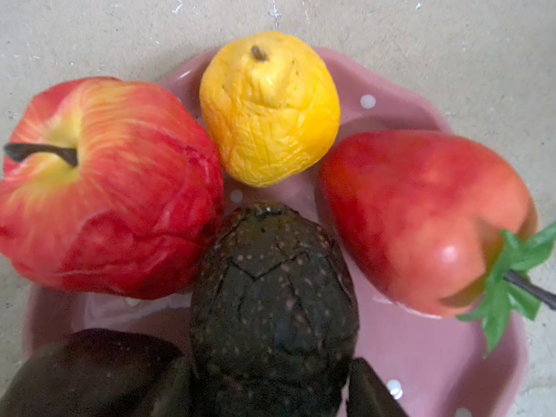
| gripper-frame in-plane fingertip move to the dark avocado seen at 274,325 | 0.2 cm right, 2.2 cm up |
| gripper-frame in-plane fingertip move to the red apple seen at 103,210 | 4.3 cm left, 4.6 cm up |
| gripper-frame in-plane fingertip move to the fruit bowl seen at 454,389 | 7.4 cm right, 3.4 cm down |
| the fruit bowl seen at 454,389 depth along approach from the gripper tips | 1.9 cm |
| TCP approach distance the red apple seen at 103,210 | 1.2 cm |
